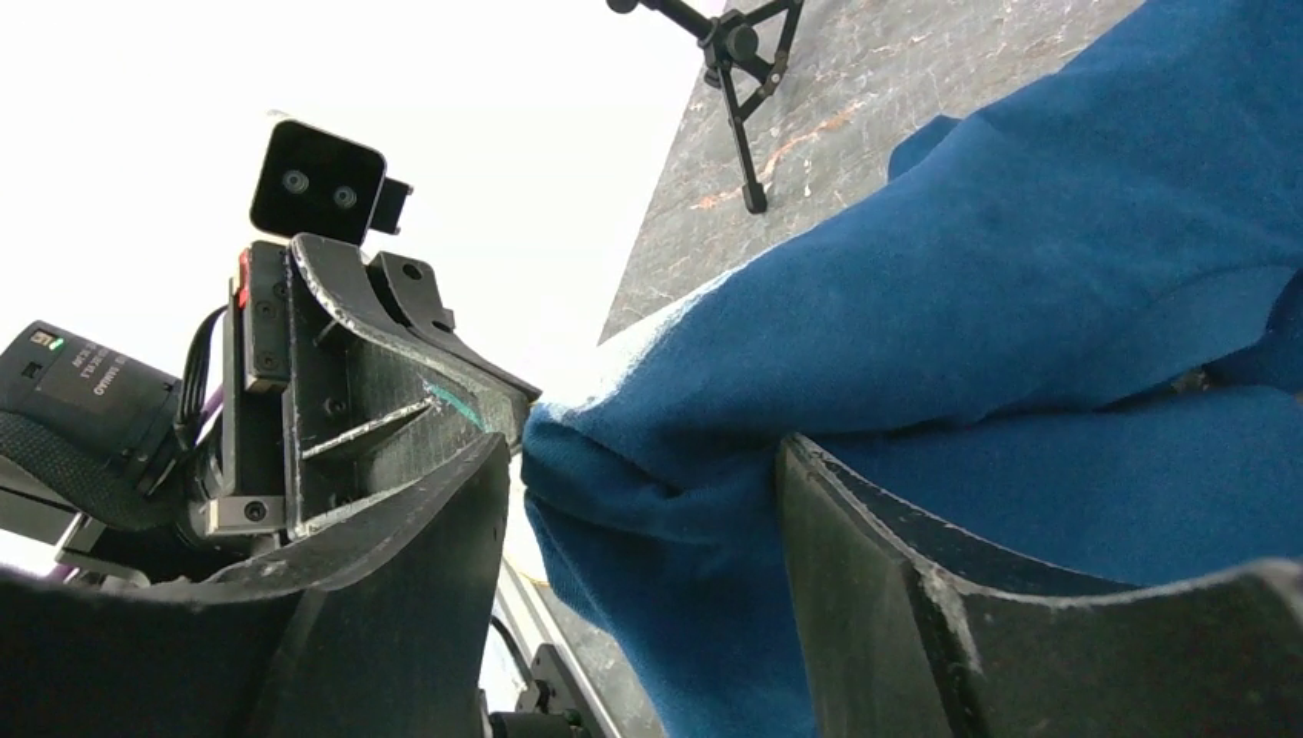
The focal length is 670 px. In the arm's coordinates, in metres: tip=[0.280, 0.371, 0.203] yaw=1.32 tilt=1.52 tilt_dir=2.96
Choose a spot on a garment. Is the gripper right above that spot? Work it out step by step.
Garment: pixel (1065, 262)
Where the gripper would land: (1073, 588)
Error right in the image ~ 0.072 m
Error up in the image ~ 0.040 m
Image right, in the arm's axes = (cos(yaw), sin(yaw)) = (cos(1.32), sin(1.32)) = (0.248, 0.969)
Image up, in the arm's axes = (-sin(yaw), cos(yaw)) = (-0.969, 0.248)
Move = error right * image right + error up * image up = 0.072 * (0.248, 0.969) + 0.040 * (-0.969, 0.248) = (-0.021, 0.080) m
Goal = tip + move = (0.280, 0.371) + (-0.021, 0.080) = (0.259, 0.451) m
Distance to move = sqrt((-0.021)**2 + 0.080**2) = 0.083 m
Lined up (within 0.02 m)? 0.083 >= 0.02, so no
